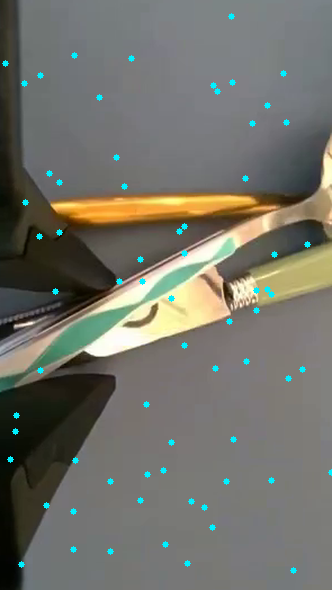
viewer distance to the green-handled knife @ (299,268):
119 mm
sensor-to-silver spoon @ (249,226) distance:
114 mm
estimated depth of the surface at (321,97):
132 mm
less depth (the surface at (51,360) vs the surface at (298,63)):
the surface at (51,360)
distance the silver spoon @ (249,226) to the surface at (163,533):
103 mm
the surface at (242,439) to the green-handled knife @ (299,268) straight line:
62 mm
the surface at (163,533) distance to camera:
120 mm
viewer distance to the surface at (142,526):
117 mm
